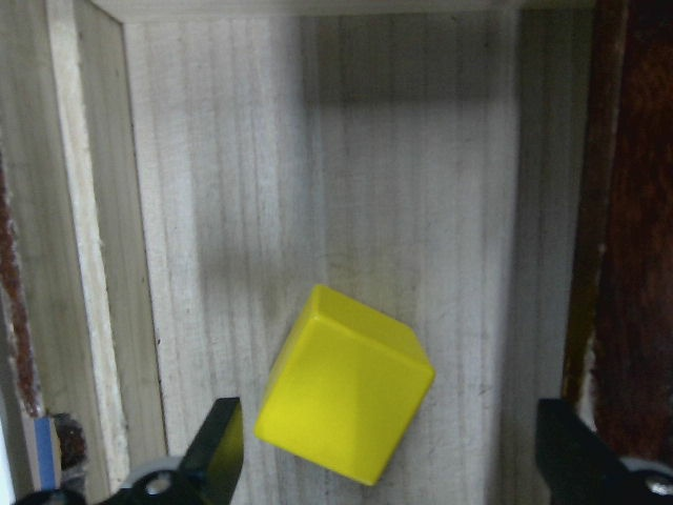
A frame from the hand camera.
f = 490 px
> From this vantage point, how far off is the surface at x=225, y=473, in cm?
12.9 cm
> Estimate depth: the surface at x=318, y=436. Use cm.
17.0 cm
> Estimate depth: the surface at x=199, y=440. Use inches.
4.8 in
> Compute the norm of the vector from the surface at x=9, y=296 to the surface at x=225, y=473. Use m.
0.079 m
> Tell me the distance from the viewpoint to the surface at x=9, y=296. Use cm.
13.7 cm
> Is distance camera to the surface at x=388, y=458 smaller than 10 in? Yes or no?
yes
